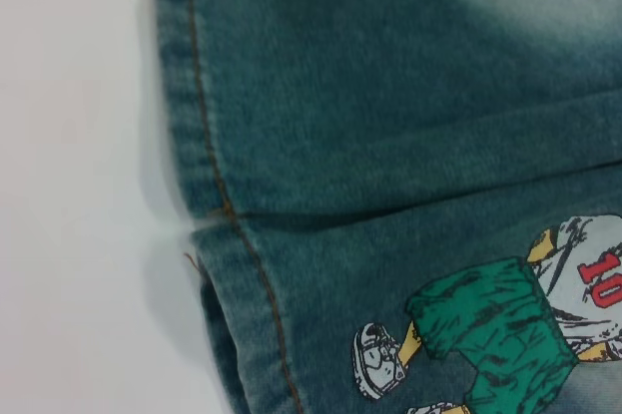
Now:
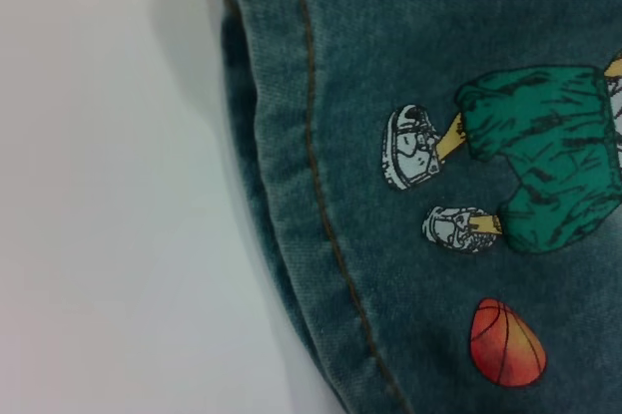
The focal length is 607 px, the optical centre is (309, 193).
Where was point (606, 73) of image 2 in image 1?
[529, 259]
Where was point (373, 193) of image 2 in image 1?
[352, 407]
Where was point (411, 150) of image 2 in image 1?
[378, 362]
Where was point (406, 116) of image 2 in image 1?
[368, 333]
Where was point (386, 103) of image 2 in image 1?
[348, 326]
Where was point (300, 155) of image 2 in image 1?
[281, 386]
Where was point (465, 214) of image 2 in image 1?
[436, 410]
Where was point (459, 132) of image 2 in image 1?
[415, 337]
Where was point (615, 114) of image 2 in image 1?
[546, 292]
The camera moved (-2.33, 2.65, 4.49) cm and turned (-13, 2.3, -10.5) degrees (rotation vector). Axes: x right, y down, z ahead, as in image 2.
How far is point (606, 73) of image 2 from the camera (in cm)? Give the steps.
In image 1: (529, 259)
Lens distortion: small
Without the rotation = (529, 259) rotated by (13, -2.3, 10.5) degrees = (498, 158)
Shift in x = 498 - 606 = -108 px
Pixels from centre = 498 - 309 = 189 px
Depth = (focal length · move right - pixels from centre · move ahead) / shift = (607 · (-2.33) - 189 · 4.49) / (-108) = (-1414.31 - 848.61) / (-108) = -2262.92 / (-108) = 21.0 cm
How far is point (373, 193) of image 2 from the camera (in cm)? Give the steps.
In image 1: (352, 407)
Lens distortion: small
Without the rotation = (352, 407) rotated by (13, -2.3, 10.5) degrees = (301, 264)
Shift in x = 301 - 373 = -72 px
Pixels from centre = 301 - 309 = -8 px
Depth = (focal length · move right - pixels from centre · move ahead) / shift = (607 · (-2.33) - (-8) · 4.49) / (-72) = (-1414.31 - (-35.92)) / (-72) = -1378.39 / (-72) = 19.1 cm
